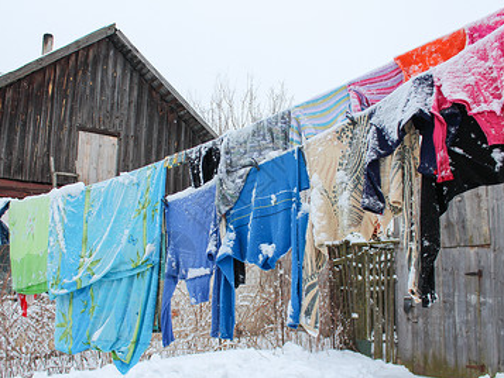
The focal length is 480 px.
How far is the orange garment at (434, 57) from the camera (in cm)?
238.3
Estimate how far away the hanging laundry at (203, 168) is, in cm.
356.1
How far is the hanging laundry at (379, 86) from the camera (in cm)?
260.2
